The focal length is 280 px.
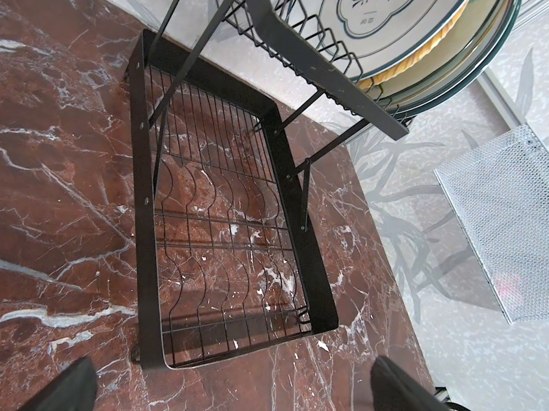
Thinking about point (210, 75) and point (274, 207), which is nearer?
point (210, 75)

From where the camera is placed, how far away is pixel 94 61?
0.369 m

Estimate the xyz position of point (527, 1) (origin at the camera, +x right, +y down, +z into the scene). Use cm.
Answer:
(57.4, -44.2, 75.1)

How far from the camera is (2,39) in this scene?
285 mm

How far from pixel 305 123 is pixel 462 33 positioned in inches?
20.82

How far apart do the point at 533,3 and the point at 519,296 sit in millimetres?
624

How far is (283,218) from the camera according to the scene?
0.550 m

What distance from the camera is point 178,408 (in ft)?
0.893

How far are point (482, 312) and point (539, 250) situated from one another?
17.2 cm

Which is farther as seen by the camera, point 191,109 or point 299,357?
point 191,109

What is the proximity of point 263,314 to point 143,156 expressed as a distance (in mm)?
269

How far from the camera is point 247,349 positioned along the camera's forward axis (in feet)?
1.062

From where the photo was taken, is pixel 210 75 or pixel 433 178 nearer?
pixel 210 75

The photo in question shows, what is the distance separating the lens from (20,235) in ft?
0.744

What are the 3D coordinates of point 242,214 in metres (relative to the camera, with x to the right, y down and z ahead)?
(-0.057, 0.015, 0.469)

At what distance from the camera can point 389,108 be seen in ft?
1.106

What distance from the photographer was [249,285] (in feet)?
1.362

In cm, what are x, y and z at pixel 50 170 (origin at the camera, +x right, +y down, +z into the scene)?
(-24.5, -3.6, 26.9)

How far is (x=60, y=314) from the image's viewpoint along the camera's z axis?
8.95 inches

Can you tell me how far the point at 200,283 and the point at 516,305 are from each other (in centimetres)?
65.8

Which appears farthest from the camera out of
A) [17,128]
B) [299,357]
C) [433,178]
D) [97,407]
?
[433,178]

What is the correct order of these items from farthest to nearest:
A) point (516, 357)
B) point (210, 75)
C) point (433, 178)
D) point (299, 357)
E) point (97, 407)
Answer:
1. point (433, 178)
2. point (516, 357)
3. point (210, 75)
4. point (299, 357)
5. point (97, 407)

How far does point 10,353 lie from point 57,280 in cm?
6.4
